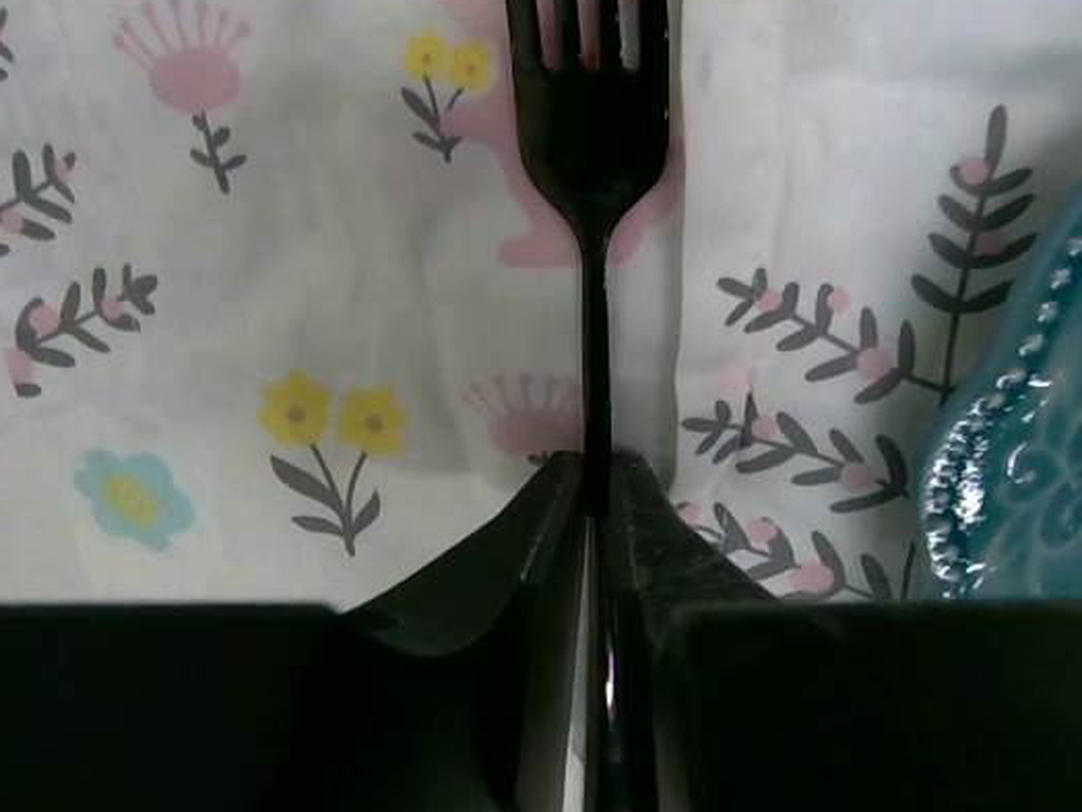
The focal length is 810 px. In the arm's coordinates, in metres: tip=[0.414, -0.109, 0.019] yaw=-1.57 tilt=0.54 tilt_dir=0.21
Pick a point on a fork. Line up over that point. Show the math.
Fork: pixel (589, 141)
Spot straight below the gripper: (593, 467)
Offset right in the image: about 0.002 m
Offset up in the image: about 0.059 m
Image right, in the arm's axes = (cos(yaw), sin(yaw)) = (cos(-1.57), sin(-1.57)) = (0.001, -1.000)
Image up, in the arm's axes = (-sin(yaw), cos(yaw)) = (1.000, 0.001)
Move = offset right * image right + offset up * image up = 0.002 * (0.001, -1.000) + 0.059 * (1.000, 0.001) = (0.059, -0.002) m
Goal = tip + move = (0.414, -0.109) + (0.059, -0.002) = (0.473, -0.111) m
Distance to move = sqrt(0.059^2 + (-0.002)^2) = 0.059 m
Lined up to begin with (within 0.02 m)? 0.059 >= 0.02, so no
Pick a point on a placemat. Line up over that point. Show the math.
Placemat: pixel (207, 286)
Spot straight below the gripper: (593, 467)
Offset right in the image: about -0.069 m
Offset up in the image: about 0.034 m
Image right, in the arm's axes = (cos(yaw), sin(yaw)) = (cos(-1.57), sin(-1.57)) = (0.001, -1.000)
Image up, in the arm's axes = (-sin(yaw), cos(yaw)) = (1.000, 0.001)
Move = offset right * image right + offset up * image up = -0.069 * (0.001, -1.000) + 0.034 * (1.000, 0.001) = (0.034, 0.069) m
Goal = tip + move = (0.414, -0.109) + (0.034, 0.069) = (0.448, -0.040) m
Distance to move = sqrt(0.034^2 + 0.069^2) = 0.077 m
Lined up to begin with (within 0.02 m)? 0.077 >= 0.02, so no
